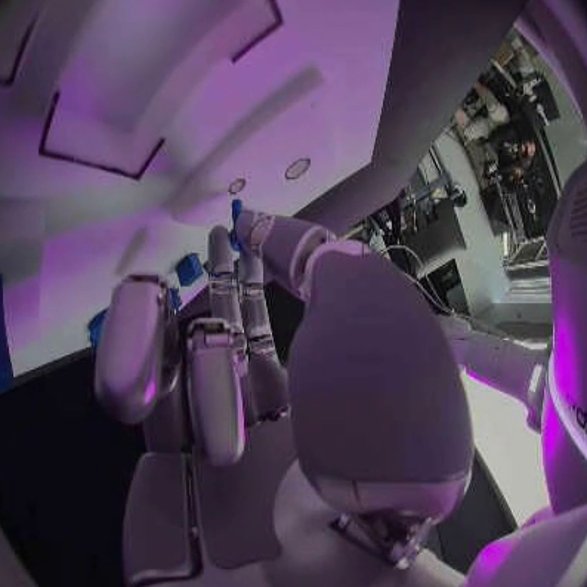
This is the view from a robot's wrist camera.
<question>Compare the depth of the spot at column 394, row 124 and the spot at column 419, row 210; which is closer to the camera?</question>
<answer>the spot at column 394, row 124</answer>
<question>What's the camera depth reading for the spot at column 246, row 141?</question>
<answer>approx. 3.7 inches</answer>
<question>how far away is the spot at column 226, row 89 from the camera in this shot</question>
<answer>approx. 2.5 inches</answer>
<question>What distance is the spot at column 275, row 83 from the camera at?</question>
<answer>approx. 2.9 inches</answer>
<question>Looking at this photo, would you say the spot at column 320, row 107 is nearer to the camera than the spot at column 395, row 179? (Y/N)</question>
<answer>Y</answer>
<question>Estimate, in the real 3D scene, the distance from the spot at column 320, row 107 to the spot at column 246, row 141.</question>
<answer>approx. 2.0 inches</answer>
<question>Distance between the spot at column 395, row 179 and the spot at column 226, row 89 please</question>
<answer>approx. 15.9 inches</answer>
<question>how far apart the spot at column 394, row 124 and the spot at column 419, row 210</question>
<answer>approx. 55.6 inches</answer>
